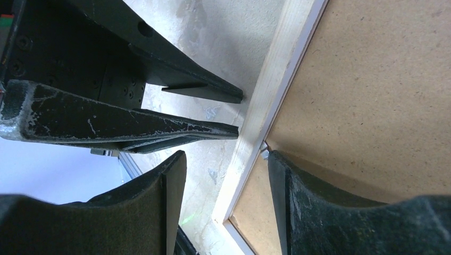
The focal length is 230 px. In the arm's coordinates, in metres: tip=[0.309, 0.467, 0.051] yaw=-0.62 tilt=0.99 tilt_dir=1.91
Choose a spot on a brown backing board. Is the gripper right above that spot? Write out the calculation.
Brown backing board: pixel (360, 129)
Where the gripper would land: (249, 146)
Gap right in the image ≈ 0.066 m
Gap up in the image ≈ 0.032 m
Image right, in the arm's axes = (cos(yaw), sin(yaw)) = (cos(-0.62), sin(-0.62)) = (0.814, -0.581)
Image up, in the arm's axes = (-sin(yaw), cos(yaw)) = (0.581, 0.814)
Move = gap right × image right + gap up × image up = 0.066 × (0.814, -0.581) + 0.032 × (0.581, 0.814) = (0.072, -0.012) m
New position = tip + move = (0.309, 0.467) + (0.072, -0.012) = (0.381, 0.455) m
Distance to move = √(0.072² + (-0.012)²) = 0.073 m
Lined up (within 0.02 m)? 0.073 ≥ 0.02, so no
